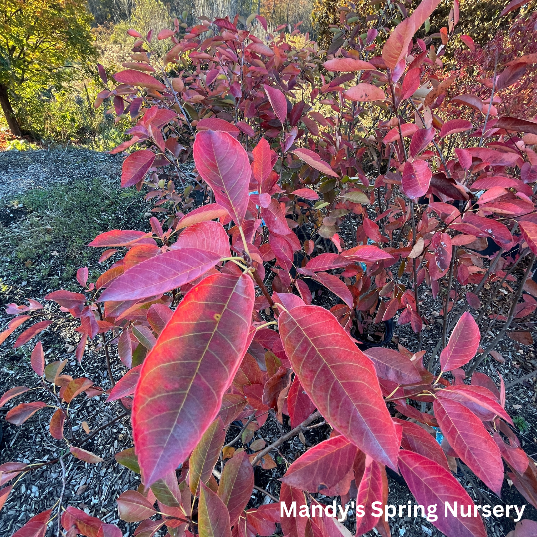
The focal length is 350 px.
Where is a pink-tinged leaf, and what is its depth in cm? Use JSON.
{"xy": [190, 372], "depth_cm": 12.1}
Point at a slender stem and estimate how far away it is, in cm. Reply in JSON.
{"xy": [286, 437], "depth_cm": 23.1}
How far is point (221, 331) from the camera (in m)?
0.129
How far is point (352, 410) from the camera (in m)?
0.131
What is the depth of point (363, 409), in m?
0.131
